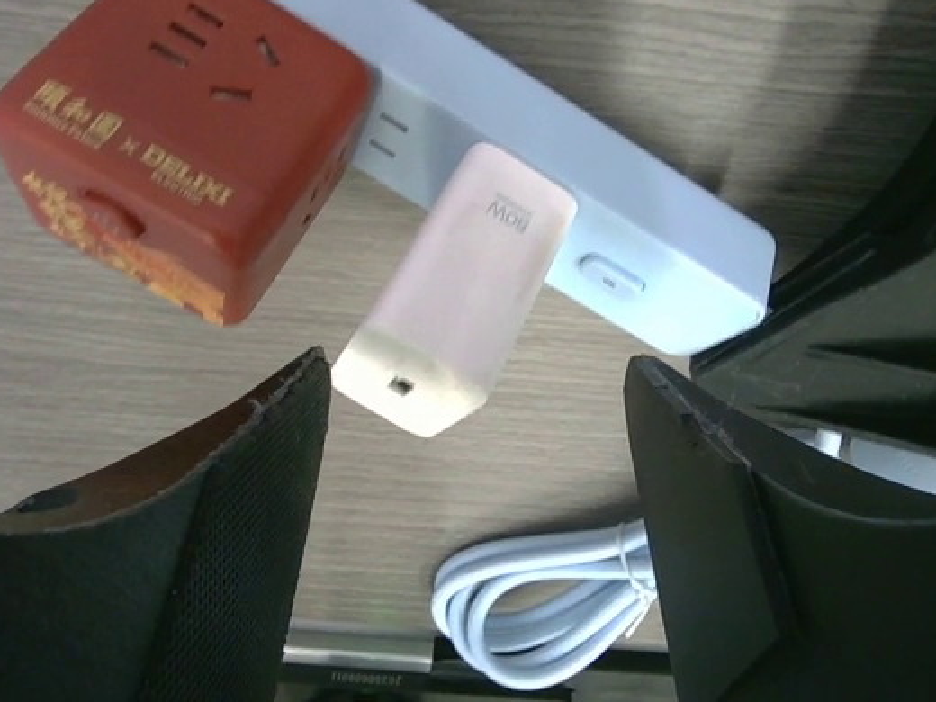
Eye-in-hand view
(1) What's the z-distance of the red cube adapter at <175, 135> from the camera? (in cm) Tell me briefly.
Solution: 13.3 cm, roughly.
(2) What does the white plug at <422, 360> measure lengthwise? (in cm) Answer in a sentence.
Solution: It's 6.7 cm long.
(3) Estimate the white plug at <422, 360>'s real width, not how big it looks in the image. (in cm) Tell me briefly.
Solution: Roughly 3.0 cm.
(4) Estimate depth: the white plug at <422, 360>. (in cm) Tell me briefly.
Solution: 14.6 cm, roughly.
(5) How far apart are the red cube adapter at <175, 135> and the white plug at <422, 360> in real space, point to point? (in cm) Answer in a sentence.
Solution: The distance is about 6.5 cm.
